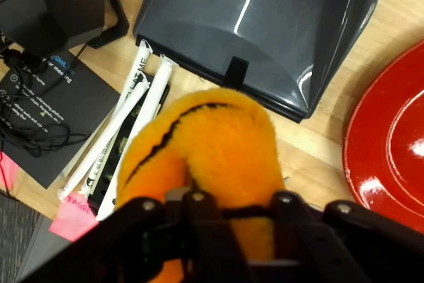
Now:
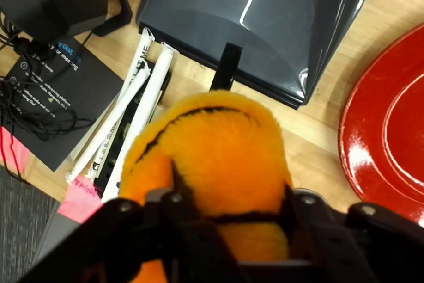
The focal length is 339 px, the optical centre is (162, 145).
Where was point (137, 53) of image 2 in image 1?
[134, 66]
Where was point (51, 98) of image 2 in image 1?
[43, 112]
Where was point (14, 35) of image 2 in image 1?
[5, 47]
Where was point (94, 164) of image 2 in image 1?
[89, 180]
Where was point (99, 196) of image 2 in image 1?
[93, 213]
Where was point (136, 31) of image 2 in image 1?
[133, 43]
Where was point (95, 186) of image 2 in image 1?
[89, 202]
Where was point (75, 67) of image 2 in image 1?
[68, 80]
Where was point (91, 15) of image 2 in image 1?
[89, 27]
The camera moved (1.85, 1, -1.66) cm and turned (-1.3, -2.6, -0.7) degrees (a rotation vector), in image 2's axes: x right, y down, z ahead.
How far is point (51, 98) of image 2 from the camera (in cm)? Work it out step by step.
In image 1: (43, 112)
Lens distortion: small
Without the rotation = (43, 112) rotated by (1.3, 2.6, 0.7) degrees = (60, 103)
Shift in x = 60 - 51 = 9 px, too small to triangulate
Depth by eye ≈ 50.1 cm
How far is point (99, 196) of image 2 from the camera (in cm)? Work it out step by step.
In image 1: (93, 213)
Lens distortion: small
Without the rotation = (93, 213) rotated by (1.3, 2.6, 0.7) degrees = (108, 204)
Shift in x = 108 - 99 = 9 px, too small to triangulate
Depth by eye ≈ 56.4 cm
